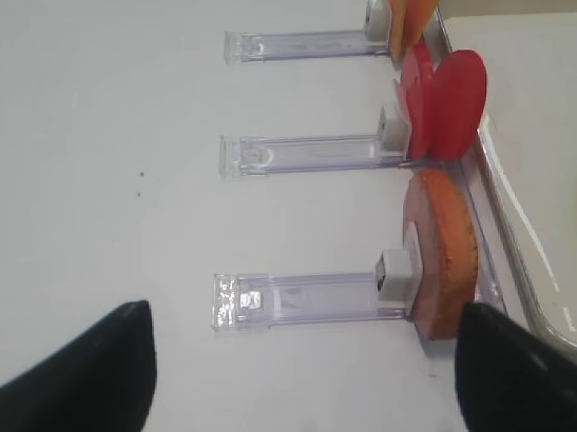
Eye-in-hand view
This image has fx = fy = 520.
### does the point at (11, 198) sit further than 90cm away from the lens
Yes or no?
no

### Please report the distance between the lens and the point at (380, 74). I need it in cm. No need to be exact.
47

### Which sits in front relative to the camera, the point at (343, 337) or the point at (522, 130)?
point at (343, 337)

